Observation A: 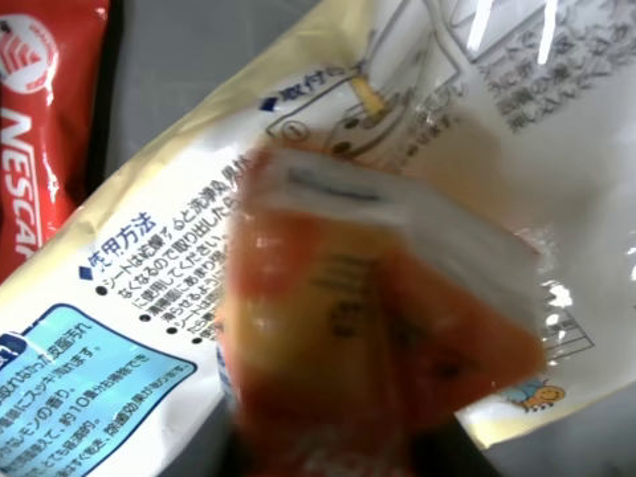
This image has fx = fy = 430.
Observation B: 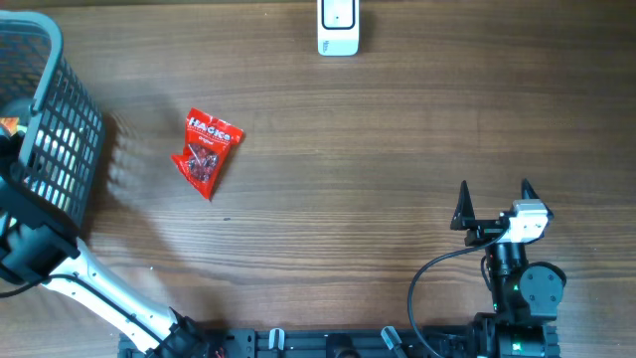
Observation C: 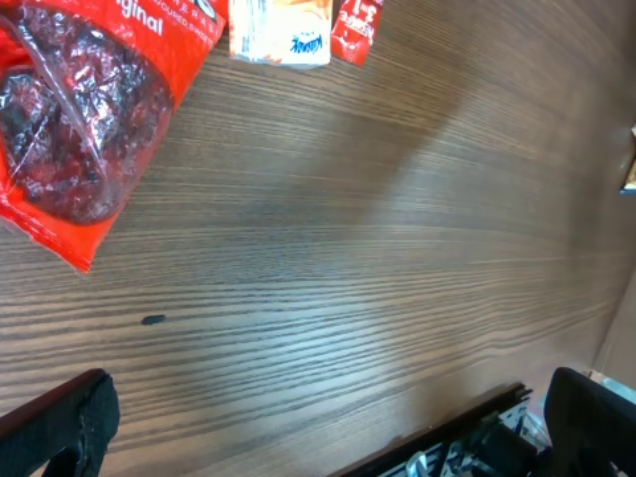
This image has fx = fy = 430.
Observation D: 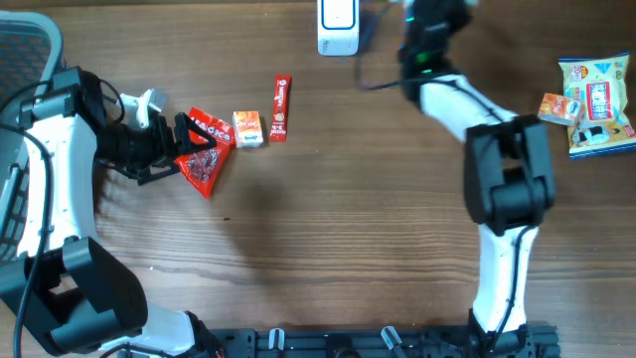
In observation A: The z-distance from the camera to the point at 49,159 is 10 cm.
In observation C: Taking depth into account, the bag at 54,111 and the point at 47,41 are 2 cm apart.
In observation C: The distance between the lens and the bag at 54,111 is 15 cm.
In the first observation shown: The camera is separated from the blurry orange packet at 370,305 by 7 cm.
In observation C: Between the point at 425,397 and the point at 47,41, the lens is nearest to the point at 47,41.
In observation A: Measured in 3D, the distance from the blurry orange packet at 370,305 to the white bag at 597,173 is 5 cm.
